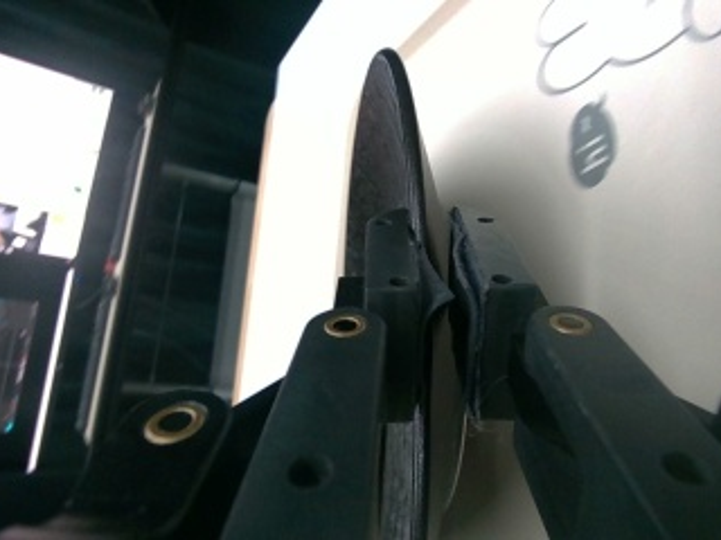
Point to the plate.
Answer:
(377,169)

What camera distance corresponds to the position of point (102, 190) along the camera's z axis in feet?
5.948

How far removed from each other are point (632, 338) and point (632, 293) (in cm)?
1.4

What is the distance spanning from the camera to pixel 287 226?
468 millimetres

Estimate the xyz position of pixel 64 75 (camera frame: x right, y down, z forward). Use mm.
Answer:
(-1020, -675, 1767)

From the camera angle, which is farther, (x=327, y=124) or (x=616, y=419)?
(x=327, y=124)

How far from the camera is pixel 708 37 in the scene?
0.139m

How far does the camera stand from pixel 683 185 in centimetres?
13.8

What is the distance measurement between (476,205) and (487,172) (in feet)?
0.053

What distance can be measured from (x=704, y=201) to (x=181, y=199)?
1.933 metres

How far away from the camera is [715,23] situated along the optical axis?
0.138 meters

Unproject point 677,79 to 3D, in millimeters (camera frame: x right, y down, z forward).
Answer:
(100, -60, 146)

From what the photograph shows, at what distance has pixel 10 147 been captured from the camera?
66.82 inches

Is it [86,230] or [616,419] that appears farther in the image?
[86,230]

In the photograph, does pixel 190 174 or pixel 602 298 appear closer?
pixel 602 298

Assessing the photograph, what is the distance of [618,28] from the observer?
16.9cm

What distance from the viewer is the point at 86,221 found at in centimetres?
179.9

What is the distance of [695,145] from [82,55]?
2.094 meters
